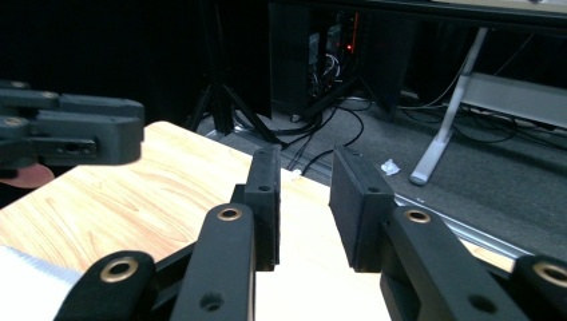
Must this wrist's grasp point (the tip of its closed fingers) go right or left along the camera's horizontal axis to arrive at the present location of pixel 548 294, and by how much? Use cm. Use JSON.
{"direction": "right", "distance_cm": 3.9}

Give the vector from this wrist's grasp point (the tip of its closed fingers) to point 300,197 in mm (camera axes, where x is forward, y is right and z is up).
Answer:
(295, 15, -45)

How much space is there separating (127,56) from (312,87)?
2.980 ft

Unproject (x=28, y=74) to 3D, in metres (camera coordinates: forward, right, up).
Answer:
(0.899, -0.792, 0.268)

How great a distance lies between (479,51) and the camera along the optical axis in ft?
3.92

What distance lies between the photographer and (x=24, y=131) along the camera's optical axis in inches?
4.83

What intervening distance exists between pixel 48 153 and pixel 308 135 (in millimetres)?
1501

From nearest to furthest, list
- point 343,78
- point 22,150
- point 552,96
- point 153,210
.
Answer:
point 22,150
point 153,210
point 552,96
point 343,78

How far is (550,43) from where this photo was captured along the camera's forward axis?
4.199 feet

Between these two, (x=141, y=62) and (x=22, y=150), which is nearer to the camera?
(x=22, y=150)

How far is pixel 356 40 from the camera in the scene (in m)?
1.74

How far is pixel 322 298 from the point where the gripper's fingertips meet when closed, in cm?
23.1

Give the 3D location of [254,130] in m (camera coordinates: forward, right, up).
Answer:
(1.643, -0.159, 0.168)

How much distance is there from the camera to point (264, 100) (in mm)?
1462

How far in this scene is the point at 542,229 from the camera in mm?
1072

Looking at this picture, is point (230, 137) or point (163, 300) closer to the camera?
point (163, 300)

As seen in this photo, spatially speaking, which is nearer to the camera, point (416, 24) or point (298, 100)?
point (416, 24)

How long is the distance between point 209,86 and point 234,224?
1.47 meters

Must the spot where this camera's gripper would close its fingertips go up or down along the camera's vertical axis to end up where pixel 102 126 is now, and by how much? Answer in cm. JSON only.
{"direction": "up", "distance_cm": 2.2}

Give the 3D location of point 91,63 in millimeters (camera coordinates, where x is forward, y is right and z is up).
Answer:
(1035, -686, 347)

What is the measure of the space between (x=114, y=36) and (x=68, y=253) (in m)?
0.98

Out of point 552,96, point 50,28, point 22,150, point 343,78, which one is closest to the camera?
point 22,150

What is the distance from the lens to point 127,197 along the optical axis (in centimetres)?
42.6

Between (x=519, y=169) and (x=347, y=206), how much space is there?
1.64 metres

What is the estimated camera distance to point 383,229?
0.07 m

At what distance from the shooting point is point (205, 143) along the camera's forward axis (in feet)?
1.71

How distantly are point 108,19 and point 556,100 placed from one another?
5.715ft
